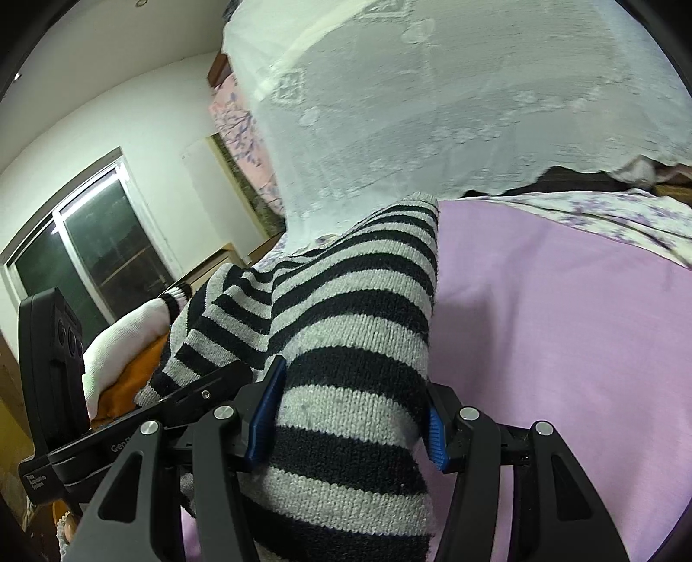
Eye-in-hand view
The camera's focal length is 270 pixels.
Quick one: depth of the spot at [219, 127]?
The depth is 49 in.

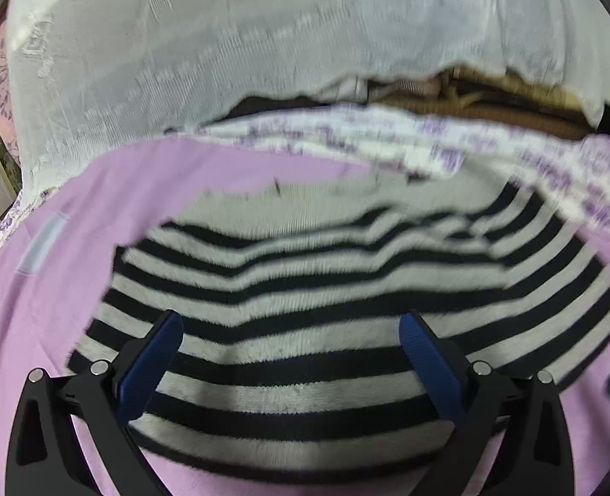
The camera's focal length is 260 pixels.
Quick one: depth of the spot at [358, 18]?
The depth is 13 in.

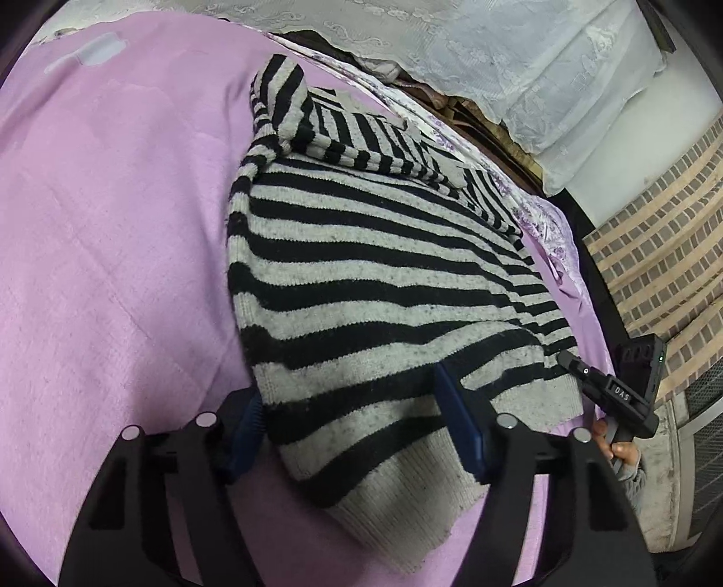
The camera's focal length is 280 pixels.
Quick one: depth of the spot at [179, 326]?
The depth is 4 in.

